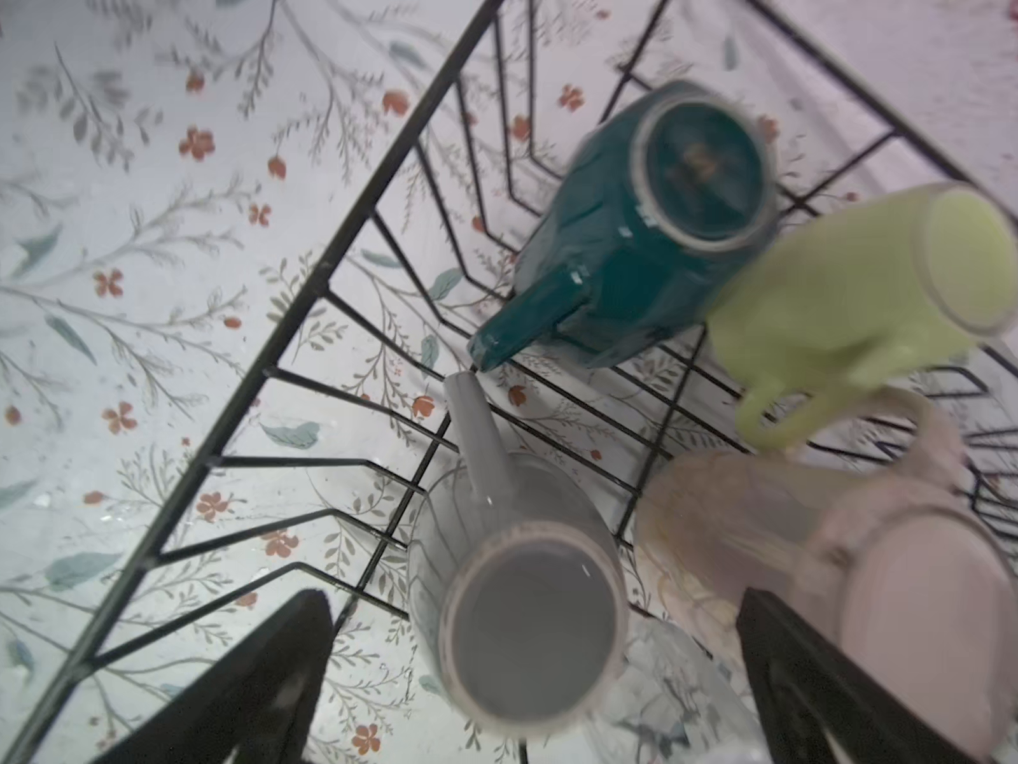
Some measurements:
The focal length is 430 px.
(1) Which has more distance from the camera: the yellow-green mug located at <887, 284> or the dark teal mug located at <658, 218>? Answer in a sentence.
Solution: Of the dark teal mug located at <658, 218> and the yellow-green mug located at <887, 284>, the one with the larger depth is the yellow-green mug.
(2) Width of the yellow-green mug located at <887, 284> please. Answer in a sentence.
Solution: Edge to edge, the yellow-green mug located at <887, 284> spans 7.3 cm.
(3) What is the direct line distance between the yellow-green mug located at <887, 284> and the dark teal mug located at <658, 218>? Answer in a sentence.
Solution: The distance from the yellow-green mug located at <887, 284> to the dark teal mug located at <658, 218> is 10.5 cm.
